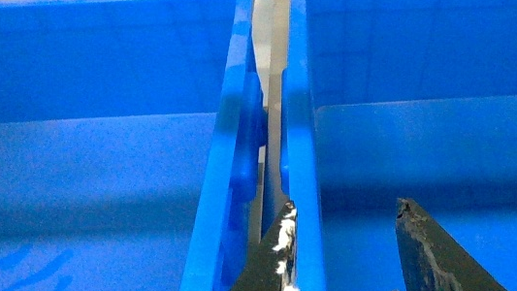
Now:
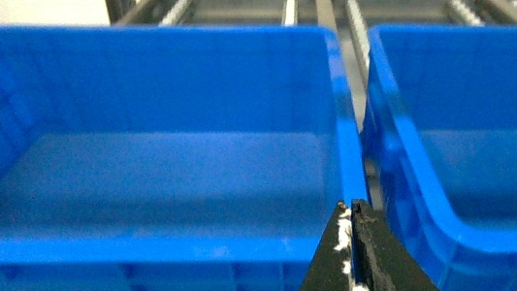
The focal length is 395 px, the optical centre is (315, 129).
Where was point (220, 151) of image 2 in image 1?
[142, 139]
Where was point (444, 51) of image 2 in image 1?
[394, 10]
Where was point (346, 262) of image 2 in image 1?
on the gripper
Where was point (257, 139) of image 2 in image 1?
[185, 121]
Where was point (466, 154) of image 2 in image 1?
[426, 130]
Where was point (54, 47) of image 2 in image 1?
out of view
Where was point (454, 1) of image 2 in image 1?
out of view
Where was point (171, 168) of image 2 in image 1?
[84, 162]
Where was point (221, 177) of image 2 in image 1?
[139, 171]
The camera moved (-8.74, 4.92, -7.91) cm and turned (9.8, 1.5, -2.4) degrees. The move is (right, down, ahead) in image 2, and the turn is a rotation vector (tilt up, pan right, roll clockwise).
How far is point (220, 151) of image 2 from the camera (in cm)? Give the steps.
In image 1: (142, 139)
Lens distortion: small
Corrected for the turn = (142, 139) rotated by (-9.8, -1.5, 2.4) degrees = (125, 200)
Parallax in x = 125 - 220 = -95 px
Pixels from centre = 125 - 315 = -190 px
Depth = (focal length * move right - pixels from centre * move ahead) / parallax = (395 * (-8.74) - (-190) * (-7.91)) / (-95) = (-3452.3 - 1502.9) / (-95) = -4955.2 / (-95) = 52.2 cm
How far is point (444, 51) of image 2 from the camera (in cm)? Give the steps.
In image 1: (394, 10)
Lens distortion: small
Corrected for the turn = (394, 10) rotated by (-9.8, -1.5, 2.4) degrees = (384, 84)
Parallax in x = 384 - 444 = -60 px
Pixels from centre = 384 - 315 = 69 px
Depth = (focal length * move right - pixels from centre * move ahead) / parallax = (395 * (-8.74) - 69 * (-7.91)) / (-60) = (-3452.3 - (-545.79)) / (-60) = -2906.51 / (-60) = 48.4 cm
